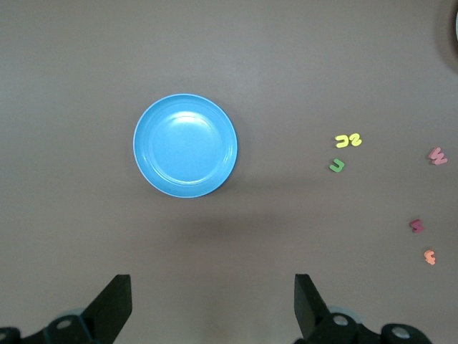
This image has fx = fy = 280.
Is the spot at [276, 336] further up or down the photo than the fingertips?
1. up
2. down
2. down
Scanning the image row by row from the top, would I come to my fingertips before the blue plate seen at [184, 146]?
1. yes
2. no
2. no
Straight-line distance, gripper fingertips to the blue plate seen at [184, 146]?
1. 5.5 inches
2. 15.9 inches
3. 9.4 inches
2. 15.9 inches
